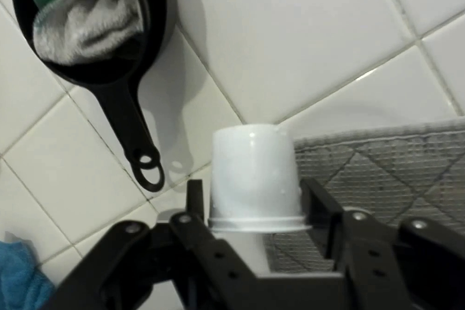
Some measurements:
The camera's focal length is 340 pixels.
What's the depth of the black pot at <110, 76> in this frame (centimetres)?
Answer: It's 19.6 cm away.
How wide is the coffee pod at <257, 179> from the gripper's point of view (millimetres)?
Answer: Around 41 mm, I'd say.
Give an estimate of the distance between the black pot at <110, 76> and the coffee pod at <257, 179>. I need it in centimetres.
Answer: My estimate is 10.4 cm.
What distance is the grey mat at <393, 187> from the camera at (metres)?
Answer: Around 0.219 m.
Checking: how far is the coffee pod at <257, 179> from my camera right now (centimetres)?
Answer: Somewhere near 15.4 cm.
